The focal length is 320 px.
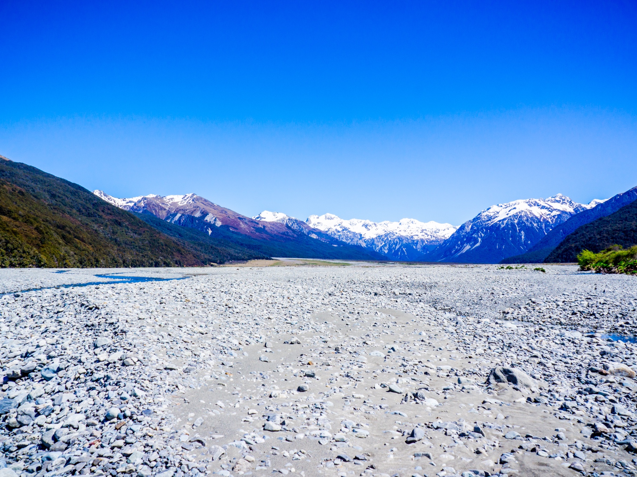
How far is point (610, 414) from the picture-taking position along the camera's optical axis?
22.1 feet

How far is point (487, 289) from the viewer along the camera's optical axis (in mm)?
25578

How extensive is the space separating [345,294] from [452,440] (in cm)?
1894

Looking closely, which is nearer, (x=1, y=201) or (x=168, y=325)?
(x=168, y=325)

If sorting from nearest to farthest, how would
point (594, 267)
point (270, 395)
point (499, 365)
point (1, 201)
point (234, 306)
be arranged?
point (270, 395), point (499, 365), point (234, 306), point (594, 267), point (1, 201)

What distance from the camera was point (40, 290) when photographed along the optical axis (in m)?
23.5

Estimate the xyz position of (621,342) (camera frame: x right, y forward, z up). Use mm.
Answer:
(10631, 11297, -3664)

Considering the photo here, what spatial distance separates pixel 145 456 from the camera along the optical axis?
207 inches

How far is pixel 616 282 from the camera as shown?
2546 centimetres

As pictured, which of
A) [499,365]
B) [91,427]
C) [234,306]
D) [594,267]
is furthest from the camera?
[594,267]

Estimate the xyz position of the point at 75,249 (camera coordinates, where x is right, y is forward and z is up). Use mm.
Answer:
(-59597, 79814, -2807)

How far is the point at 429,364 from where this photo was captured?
1007cm

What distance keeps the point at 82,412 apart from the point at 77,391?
46.1 inches

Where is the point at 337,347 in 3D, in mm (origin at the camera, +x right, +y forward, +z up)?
(690, 11685, -3950)

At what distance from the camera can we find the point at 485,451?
219 inches

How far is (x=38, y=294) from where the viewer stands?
2122 cm

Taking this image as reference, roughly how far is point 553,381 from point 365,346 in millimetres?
5696

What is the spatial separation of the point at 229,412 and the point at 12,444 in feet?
12.0

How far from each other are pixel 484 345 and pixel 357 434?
795 centimetres

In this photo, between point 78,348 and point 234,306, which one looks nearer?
point 78,348

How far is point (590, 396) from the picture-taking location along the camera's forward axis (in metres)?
7.50

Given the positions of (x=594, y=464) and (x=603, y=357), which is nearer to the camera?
(x=594, y=464)

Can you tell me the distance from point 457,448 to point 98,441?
20.6ft
